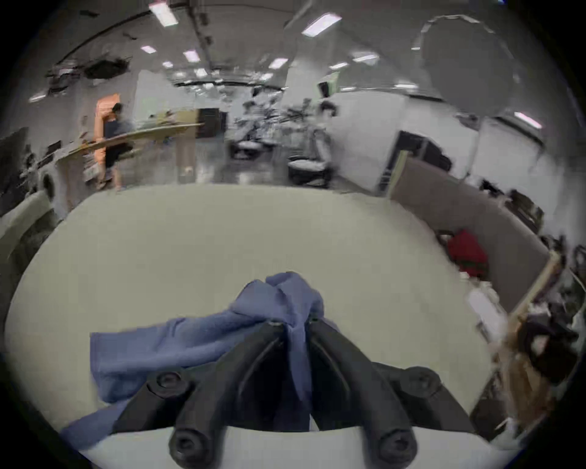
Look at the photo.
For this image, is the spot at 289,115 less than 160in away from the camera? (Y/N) Y
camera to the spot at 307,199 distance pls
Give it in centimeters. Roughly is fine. Around 81cm
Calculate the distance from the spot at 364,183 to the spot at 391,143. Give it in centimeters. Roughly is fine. Around 82cm
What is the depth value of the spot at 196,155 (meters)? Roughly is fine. Around 3.43m
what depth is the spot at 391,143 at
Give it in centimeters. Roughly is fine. Around 212cm
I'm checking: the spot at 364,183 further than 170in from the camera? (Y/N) N
